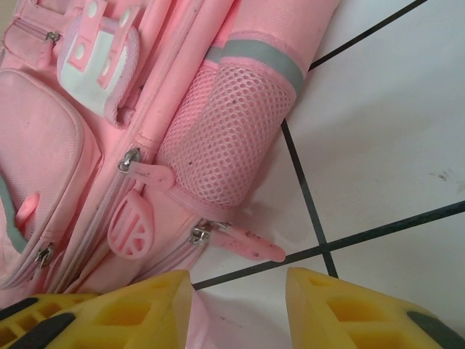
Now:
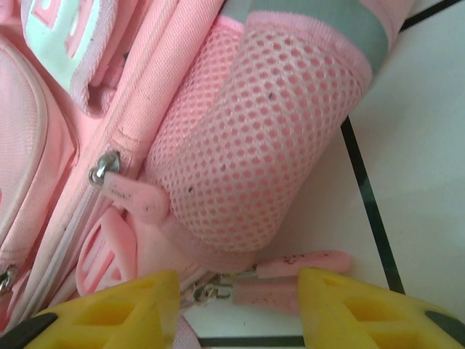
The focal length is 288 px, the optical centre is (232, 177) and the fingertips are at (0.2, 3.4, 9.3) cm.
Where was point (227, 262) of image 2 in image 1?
[214, 212]
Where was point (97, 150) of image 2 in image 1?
[123, 149]
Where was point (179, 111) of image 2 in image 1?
[180, 120]
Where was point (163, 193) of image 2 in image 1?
[171, 171]
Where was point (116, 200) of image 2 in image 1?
[138, 179]
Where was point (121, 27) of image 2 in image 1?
[139, 69]
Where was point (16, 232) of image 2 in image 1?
[57, 216]
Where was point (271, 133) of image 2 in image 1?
[235, 122]
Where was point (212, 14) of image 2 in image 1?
[200, 58]
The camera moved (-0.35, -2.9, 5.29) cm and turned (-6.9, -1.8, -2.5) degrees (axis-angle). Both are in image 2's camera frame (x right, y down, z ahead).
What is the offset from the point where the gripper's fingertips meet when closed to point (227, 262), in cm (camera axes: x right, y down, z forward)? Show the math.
Same point in image 1: (214, 212)
Lens distortion: small
With the camera's turn undone = (214, 212) rotated by (6.9, 1.8, 2.5) degrees = (222, 177)
Disparity in y = 177 - 262 = -85 px
Pixels from centre = 177 - 177 = 0 px
Depth = (focal length * move down - pixels from centre * move ahead) / disparity = (288 * (-2.9) - 0 * 5.29) / (-85) = (-835.2 - 0) / (-85) = -835.2 / (-85) = 9.8 cm
Right of the camera = (x - centre x) * depth / focal length = (227 - 232) * 9.8 / 288 = -0.2 cm
Down from the camera = (y - centre y) * depth / focal length = (262 - 177) * 9.8 / 288 = 2.9 cm
Offset = (right, down, depth) - fingertips = (-0.2, 2.9, 9.8) - (0.2, 3.4, 9.3) = (-0.4, -0.5, 0.5) cm
Between the fingers? maybe
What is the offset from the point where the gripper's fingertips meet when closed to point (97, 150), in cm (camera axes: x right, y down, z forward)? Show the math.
Same point in image 1: (123, 149)
Lens distortion: small
With the camera's turn undone = (123, 149) rotated by (6.9, 1.8, 2.5) degrees = (133, 109)
Disparity in y = 109 - 150 = -41 px
Pixels from centre = 109 - 177 = -68 px
Depth = (focal length * move down - pixels from centre * move ahead) / disparity = (288 * (-2.9) - (-68) * 5.29) / (-41) = (-835.2 - (-359.72)) / (-41) = -475.48 / (-41) = 11.6 cm
Right of the camera = (x - centre x) * depth / focal length = (97 - 232) * 11.6 / 288 = -5.4 cm
Down from the camera = (y - centre y) * depth / focal length = (150 - 177) * 11.6 / 288 = -1.1 cm
Offset = (right, down, depth) - fingertips = (-5.4, -1.1, 11.6) - (0.2, 3.4, 9.3) = (-5.6, -4.5, 2.3) cm
Between the fingers? no
